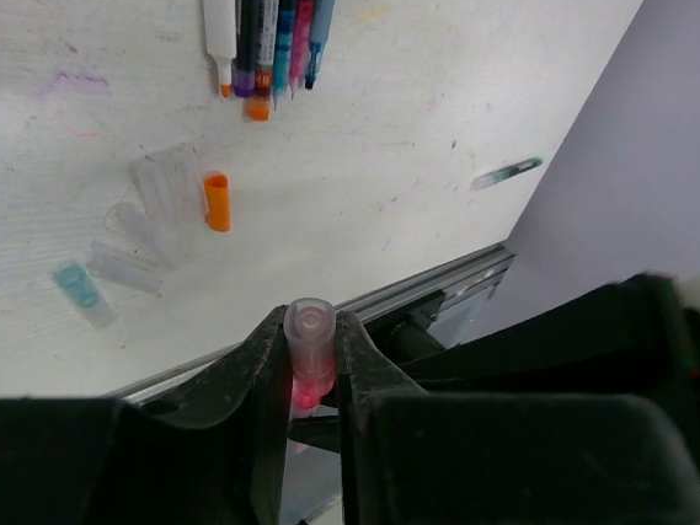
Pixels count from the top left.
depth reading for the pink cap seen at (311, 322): 12.3 centimeters
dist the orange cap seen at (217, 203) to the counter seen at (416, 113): 17.0 centimeters
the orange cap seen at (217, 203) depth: 24.8 centimeters
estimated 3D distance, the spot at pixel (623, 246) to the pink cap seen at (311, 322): 63.9 centimeters
